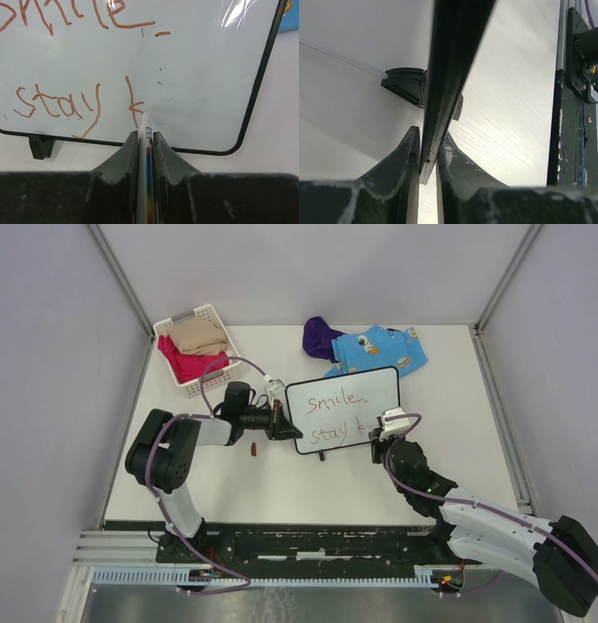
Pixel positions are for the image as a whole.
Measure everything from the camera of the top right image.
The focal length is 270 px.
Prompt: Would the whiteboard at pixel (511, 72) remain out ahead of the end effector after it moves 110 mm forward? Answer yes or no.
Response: yes

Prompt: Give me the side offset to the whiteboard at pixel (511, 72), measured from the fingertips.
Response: right 103 mm

